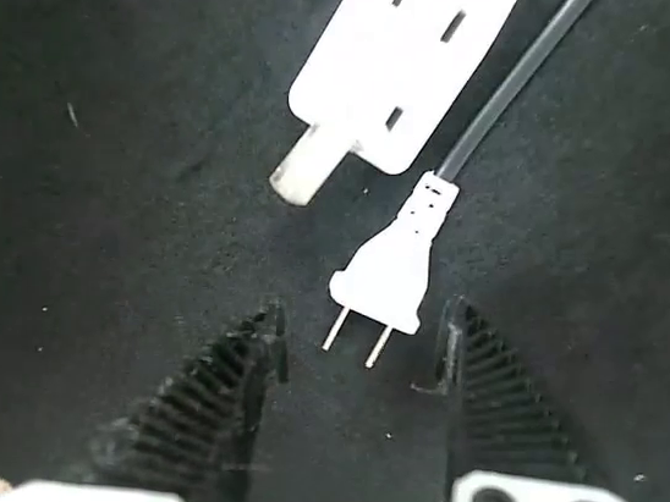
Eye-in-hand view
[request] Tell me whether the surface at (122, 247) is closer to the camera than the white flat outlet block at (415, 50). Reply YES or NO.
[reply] NO
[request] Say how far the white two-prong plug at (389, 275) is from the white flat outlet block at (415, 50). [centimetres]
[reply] 5.4
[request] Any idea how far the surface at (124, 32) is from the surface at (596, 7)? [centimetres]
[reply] 10.5
